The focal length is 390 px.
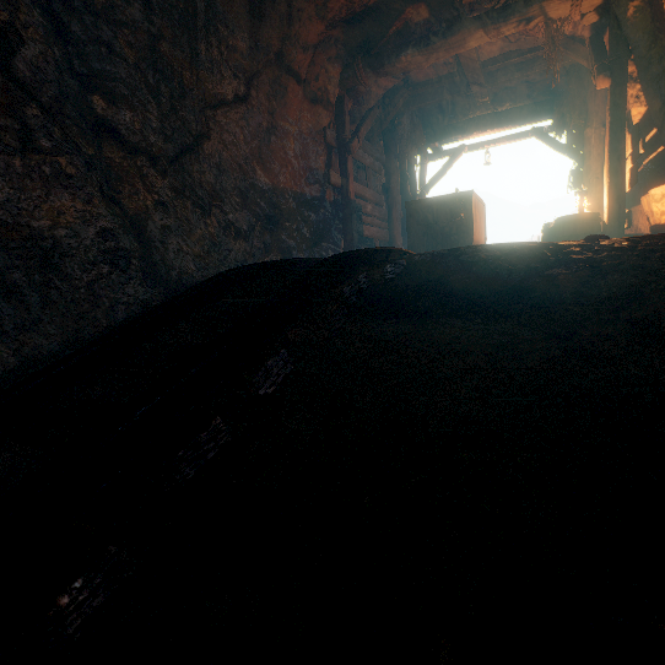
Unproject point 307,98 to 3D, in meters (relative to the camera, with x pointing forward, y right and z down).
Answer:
(7.01, -0.42, -4.02)

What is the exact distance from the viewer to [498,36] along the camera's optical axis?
19.3 ft

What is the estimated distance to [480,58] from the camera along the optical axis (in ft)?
25.8

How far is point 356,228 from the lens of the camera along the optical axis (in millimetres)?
7703

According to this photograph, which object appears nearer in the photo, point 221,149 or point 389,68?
point 221,149

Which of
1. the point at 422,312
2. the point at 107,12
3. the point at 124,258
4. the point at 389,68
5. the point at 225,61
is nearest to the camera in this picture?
the point at 422,312

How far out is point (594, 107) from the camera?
763cm

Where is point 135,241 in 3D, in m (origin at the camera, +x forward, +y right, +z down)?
(3.84, -1.87, -0.87)

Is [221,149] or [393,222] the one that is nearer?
[221,149]

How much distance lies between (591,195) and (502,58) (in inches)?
124

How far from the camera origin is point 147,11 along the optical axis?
4355 mm

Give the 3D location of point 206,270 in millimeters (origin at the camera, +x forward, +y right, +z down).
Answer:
(4575, -1433, -713)

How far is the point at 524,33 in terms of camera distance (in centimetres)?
700

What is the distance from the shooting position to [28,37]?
129 inches

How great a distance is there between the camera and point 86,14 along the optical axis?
386cm

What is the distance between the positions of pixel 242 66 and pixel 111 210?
3.52 meters

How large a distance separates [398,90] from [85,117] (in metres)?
7.06

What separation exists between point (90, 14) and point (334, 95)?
410 centimetres

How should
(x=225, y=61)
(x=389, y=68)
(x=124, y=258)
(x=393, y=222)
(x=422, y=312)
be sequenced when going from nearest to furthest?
(x=422, y=312)
(x=124, y=258)
(x=225, y=61)
(x=389, y=68)
(x=393, y=222)

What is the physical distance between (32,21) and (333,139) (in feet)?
15.7

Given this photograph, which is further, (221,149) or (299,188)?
(299,188)

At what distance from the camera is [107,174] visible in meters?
3.96

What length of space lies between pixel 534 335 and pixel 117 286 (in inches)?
128
